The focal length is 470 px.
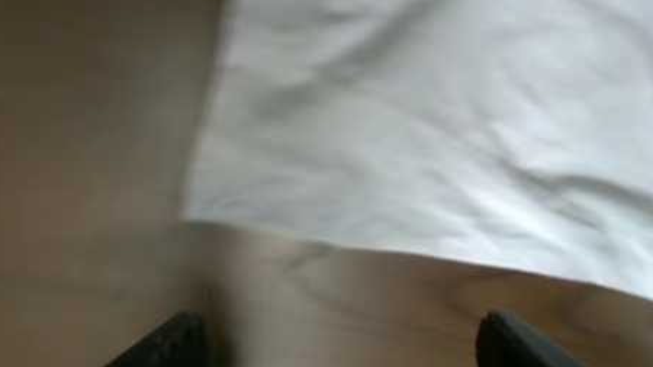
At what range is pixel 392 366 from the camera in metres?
0.354

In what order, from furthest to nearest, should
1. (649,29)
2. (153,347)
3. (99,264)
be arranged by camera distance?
(99,264) → (649,29) → (153,347)

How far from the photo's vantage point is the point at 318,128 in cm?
25.0

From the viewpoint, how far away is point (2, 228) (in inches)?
10.30

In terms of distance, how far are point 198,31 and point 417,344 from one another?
10.21 inches

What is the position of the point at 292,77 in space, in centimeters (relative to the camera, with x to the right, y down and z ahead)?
(-1.7, -5.3, 23.5)

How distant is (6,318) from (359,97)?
0.822 feet

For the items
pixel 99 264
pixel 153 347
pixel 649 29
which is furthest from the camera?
pixel 99 264

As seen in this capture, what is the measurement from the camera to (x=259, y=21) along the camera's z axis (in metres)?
0.220

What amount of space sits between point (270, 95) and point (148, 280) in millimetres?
140

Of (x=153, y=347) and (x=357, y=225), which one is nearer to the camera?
(x=153, y=347)

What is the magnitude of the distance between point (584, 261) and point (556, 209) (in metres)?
0.057

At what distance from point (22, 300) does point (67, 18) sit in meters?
0.175

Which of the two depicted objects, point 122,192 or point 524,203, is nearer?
point 122,192

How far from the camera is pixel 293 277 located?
0.301 meters

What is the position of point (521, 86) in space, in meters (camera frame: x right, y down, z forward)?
(0.106, -0.053, 0.250)

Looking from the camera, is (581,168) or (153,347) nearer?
(153,347)

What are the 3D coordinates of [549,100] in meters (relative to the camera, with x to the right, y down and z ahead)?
(0.124, -0.046, 0.256)

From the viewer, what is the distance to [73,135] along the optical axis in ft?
0.785

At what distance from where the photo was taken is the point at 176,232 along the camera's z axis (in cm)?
27.5

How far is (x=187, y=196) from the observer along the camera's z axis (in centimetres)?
26.3

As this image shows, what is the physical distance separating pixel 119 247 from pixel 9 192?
0.204ft

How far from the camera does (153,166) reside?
0.252 m
